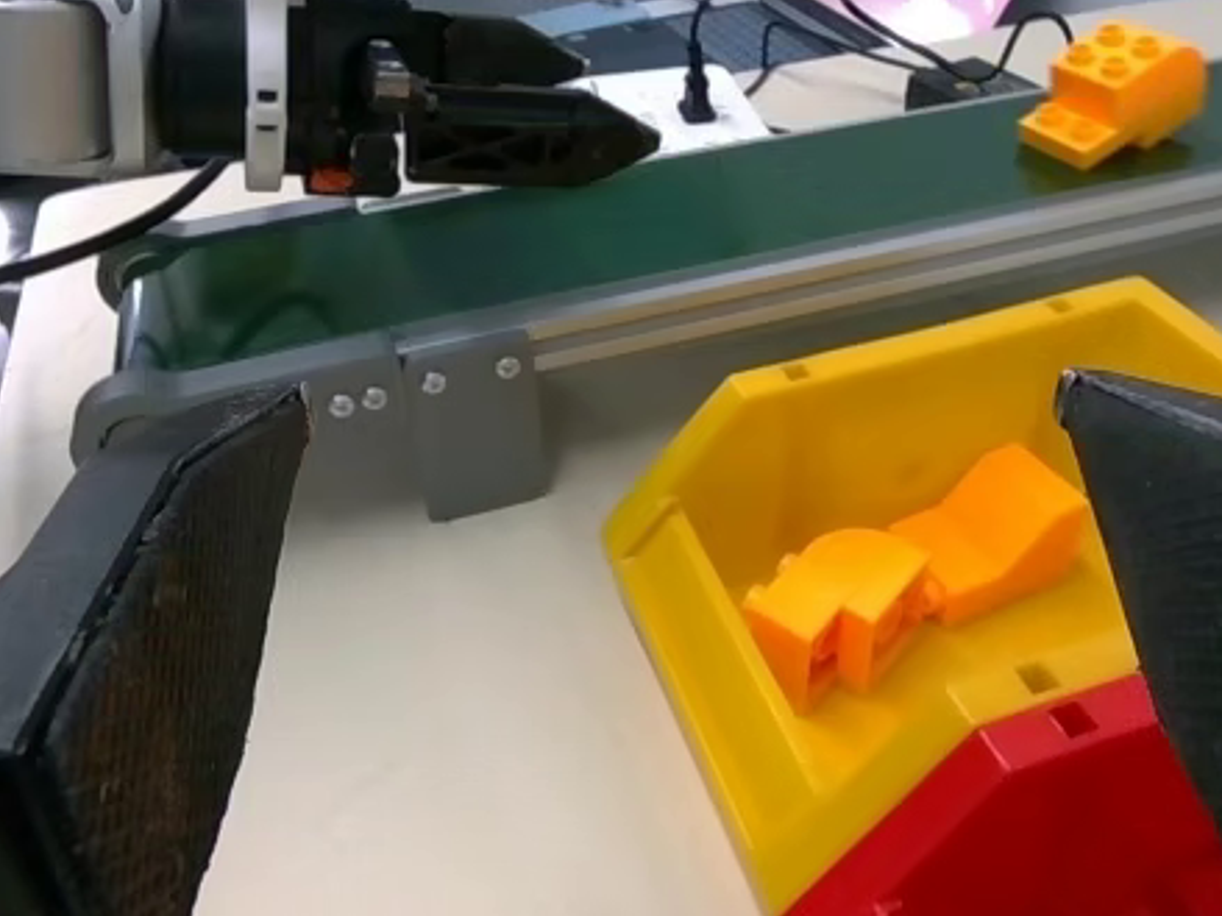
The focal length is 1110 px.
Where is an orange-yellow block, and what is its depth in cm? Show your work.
Position in the image: (1131, 84)
Edge pixels: (1084, 169), (1152, 32)
Apparent span = sqrt((1152 - 1084)**2 + (169 - 32)**2) = 153 px
Real span ~ 5.6 cm
Depth = focal length * real span / apparent span = 1110 * 5.6 / 153 = 40.6 cm
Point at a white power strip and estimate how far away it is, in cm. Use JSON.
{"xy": [649, 93], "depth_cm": 63.9}
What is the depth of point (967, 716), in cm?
20.9
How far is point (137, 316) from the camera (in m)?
0.362
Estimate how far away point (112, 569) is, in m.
0.067
